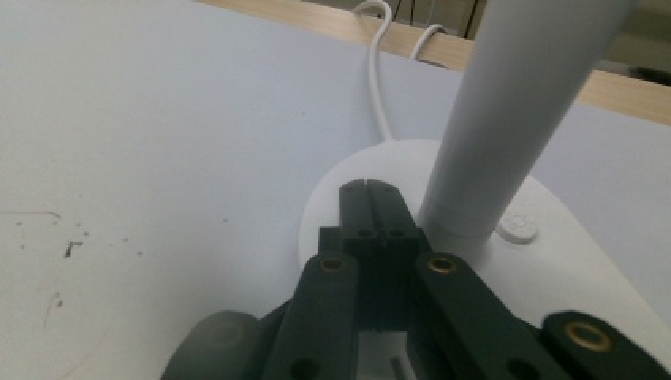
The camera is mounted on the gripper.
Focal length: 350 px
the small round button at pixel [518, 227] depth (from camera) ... 11cm
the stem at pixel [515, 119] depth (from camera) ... 7cm
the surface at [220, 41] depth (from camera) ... 27cm
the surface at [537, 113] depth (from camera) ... 7cm
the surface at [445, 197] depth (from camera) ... 9cm
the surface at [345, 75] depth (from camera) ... 24cm
